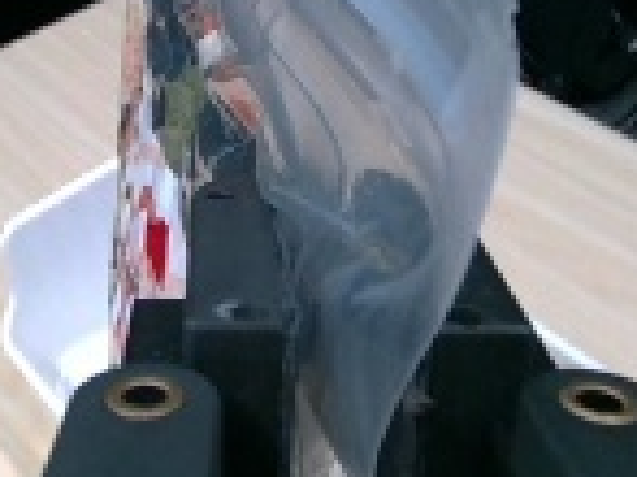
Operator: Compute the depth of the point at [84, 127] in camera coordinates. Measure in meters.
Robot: 0.578 meters
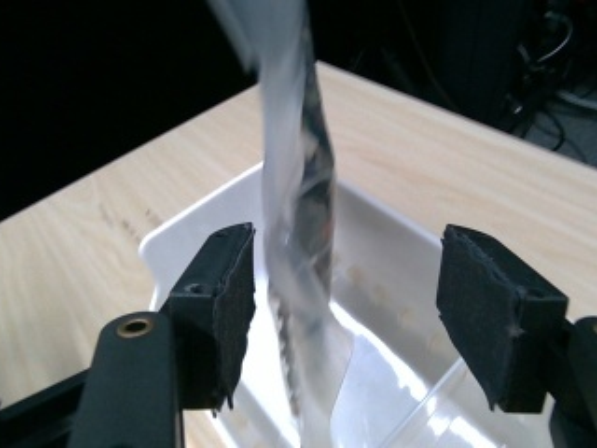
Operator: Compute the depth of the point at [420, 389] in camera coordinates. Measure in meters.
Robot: 0.251 meters
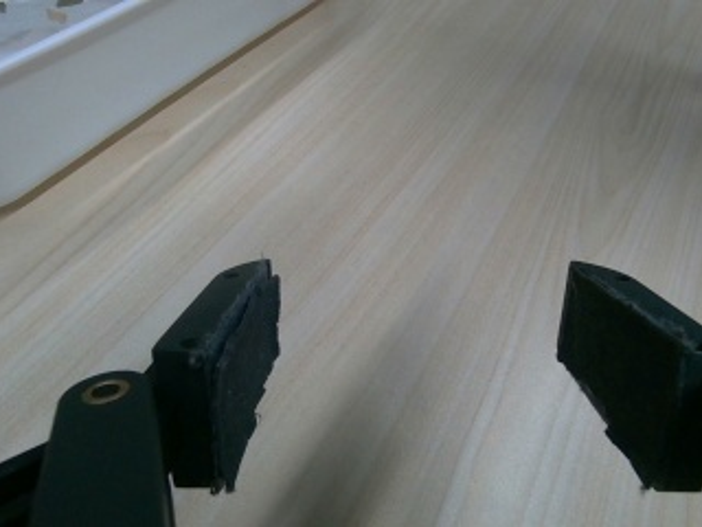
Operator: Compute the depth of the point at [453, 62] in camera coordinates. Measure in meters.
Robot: 0.249 meters
